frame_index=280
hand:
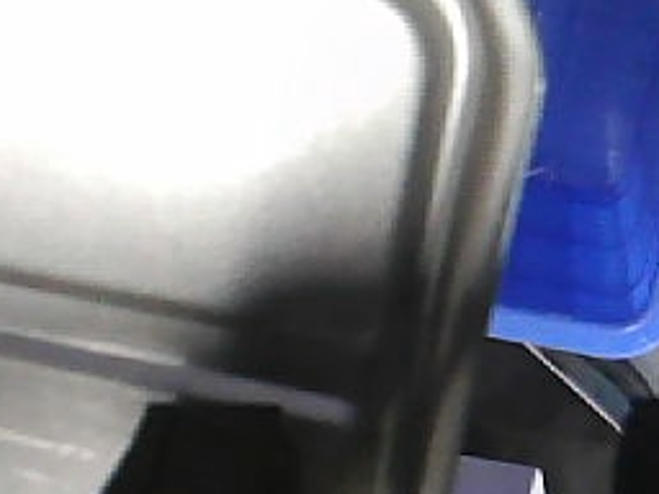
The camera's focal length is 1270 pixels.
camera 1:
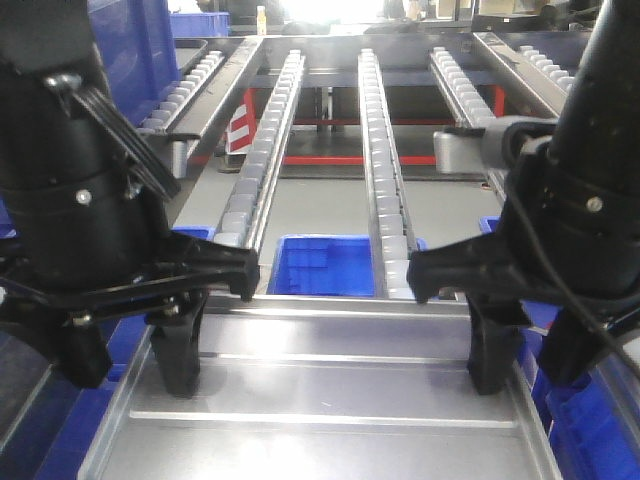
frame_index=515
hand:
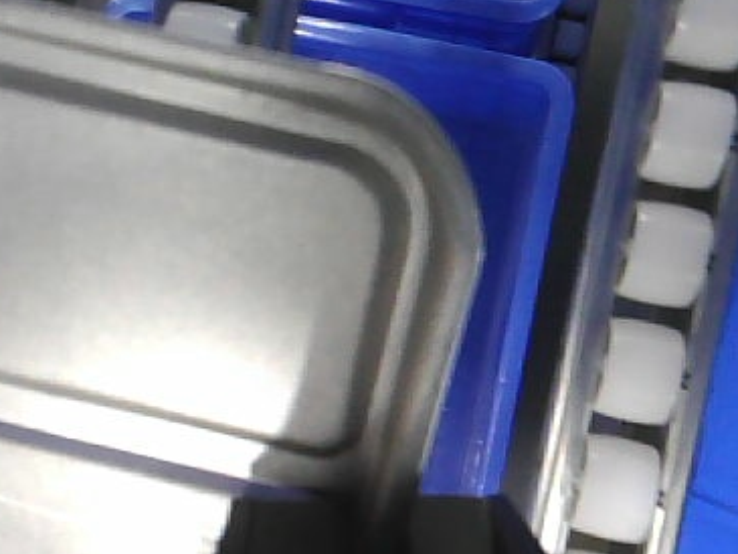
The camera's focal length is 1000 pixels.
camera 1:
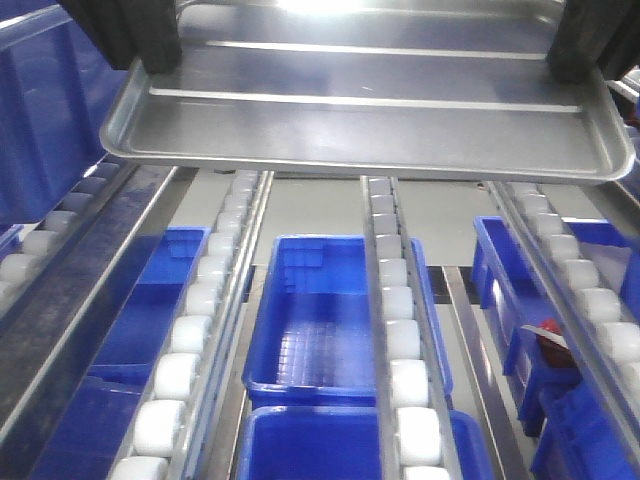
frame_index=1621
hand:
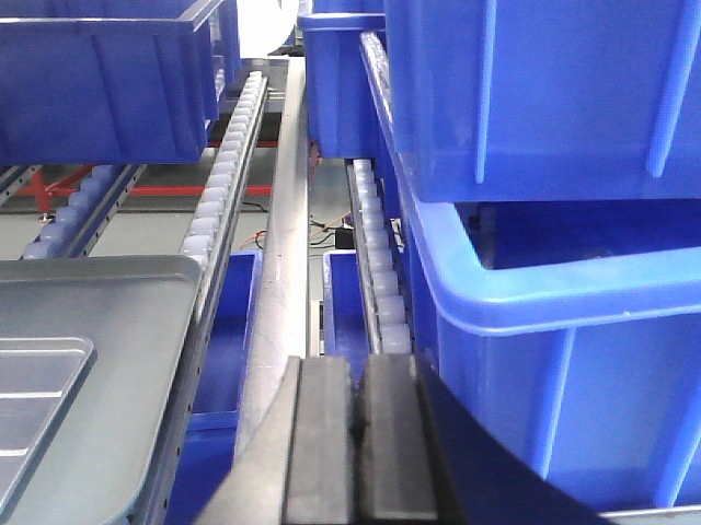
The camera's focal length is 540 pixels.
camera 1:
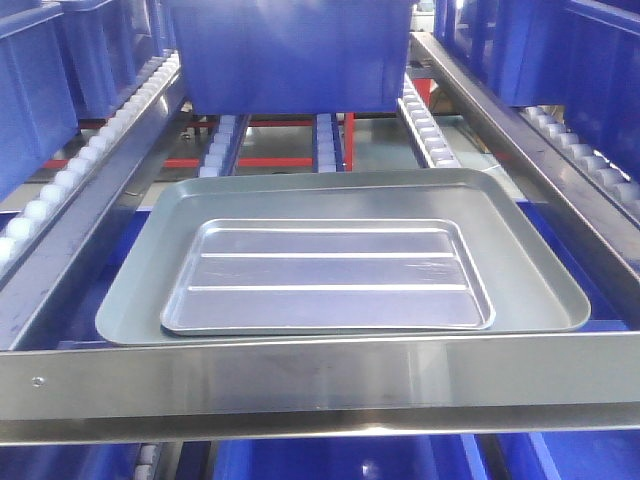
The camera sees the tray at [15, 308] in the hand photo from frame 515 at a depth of 0.125 m.
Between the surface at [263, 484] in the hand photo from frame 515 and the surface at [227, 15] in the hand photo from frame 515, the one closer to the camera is the surface at [263, 484] in the hand photo from frame 515.
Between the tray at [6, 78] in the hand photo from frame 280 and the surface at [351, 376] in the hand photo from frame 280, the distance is 0.043 m.
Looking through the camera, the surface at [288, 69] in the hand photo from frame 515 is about 0.117 m away.
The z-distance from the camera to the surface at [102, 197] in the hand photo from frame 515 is 0.121 m.
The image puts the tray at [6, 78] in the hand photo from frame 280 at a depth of 0.121 m.
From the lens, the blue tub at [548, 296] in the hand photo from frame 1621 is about 0.185 m away.
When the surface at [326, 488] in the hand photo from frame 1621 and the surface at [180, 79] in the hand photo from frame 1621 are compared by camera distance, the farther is the surface at [180, 79] in the hand photo from frame 1621.
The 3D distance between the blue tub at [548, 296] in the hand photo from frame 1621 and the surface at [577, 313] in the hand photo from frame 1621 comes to 0.013 m.
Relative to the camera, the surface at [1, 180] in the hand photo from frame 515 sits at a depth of 0.121 m.
